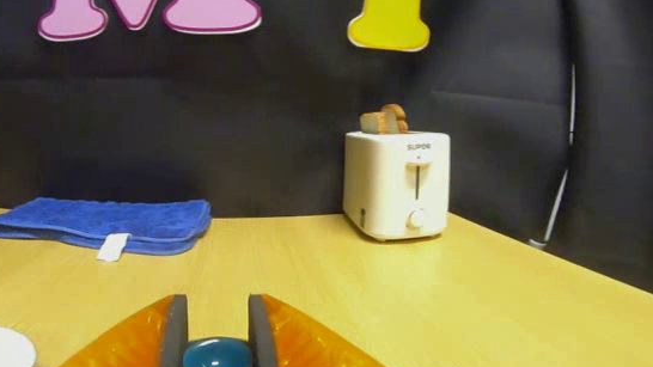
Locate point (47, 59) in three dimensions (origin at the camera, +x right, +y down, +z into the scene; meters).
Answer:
(-0.481, -0.243, 0.509)

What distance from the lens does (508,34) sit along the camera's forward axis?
0.654 meters

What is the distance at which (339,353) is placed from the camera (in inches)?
4.15

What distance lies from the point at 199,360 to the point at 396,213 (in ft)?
1.553

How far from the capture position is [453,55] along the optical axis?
26.39 inches

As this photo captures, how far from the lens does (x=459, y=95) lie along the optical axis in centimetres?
68.6

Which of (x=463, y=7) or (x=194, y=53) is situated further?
(x=463, y=7)

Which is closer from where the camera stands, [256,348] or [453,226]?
[256,348]

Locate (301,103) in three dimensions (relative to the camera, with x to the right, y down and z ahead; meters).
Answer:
(-0.041, -0.162, 0.676)

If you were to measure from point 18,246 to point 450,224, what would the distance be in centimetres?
71.1

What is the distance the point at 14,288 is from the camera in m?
0.314

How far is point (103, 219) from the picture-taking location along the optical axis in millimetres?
576

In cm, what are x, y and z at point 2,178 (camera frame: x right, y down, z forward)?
(-63.3, 1.3, 56.8)

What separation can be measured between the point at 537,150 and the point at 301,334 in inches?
30.47

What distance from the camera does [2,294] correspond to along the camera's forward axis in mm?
293

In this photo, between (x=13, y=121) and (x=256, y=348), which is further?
(x=13, y=121)

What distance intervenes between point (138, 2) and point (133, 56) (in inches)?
4.29

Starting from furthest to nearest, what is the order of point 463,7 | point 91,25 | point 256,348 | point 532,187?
1. point 532,187
2. point 463,7
3. point 91,25
4. point 256,348

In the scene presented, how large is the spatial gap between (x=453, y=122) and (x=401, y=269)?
1.193 feet

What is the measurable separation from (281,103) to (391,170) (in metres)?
0.255

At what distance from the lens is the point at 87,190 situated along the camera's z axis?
63.1 cm

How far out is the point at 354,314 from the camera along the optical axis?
14.06 inches

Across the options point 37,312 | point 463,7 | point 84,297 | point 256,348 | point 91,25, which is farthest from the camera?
point 463,7
